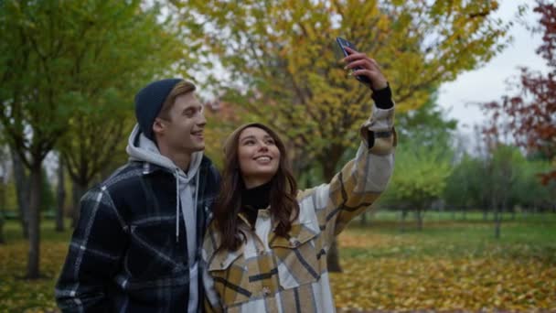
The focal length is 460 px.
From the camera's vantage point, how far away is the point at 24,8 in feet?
22.3

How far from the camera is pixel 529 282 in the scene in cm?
724

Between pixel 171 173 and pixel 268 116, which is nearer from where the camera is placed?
pixel 171 173

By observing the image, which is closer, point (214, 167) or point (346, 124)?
point (214, 167)

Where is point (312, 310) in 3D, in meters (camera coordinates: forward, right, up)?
(1.95, 0.14, -0.65)

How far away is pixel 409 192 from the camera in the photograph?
21.3 meters

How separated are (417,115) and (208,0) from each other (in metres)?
14.0

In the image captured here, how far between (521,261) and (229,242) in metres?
9.52

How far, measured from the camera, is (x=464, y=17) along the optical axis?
5867 millimetres

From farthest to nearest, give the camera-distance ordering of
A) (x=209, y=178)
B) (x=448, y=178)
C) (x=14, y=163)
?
(x=448, y=178)
(x=14, y=163)
(x=209, y=178)

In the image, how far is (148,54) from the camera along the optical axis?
8719 mm

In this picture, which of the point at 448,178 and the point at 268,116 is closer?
the point at 268,116

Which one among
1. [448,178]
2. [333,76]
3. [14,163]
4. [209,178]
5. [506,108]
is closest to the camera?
[209,178]

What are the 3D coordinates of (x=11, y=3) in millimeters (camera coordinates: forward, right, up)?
(6562, -3784, 2174)

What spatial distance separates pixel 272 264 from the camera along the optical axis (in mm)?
1988

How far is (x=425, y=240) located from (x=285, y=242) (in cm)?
1607

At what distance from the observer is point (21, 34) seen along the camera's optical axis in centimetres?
737

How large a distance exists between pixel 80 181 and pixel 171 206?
12005mm

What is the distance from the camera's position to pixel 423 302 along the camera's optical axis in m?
6.30

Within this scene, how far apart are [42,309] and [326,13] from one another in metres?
5.72

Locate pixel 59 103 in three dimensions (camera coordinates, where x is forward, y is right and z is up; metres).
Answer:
(7.43, -3.50, 0.84)

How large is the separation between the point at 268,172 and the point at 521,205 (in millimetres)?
34703

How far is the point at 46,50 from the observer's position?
7.70 m
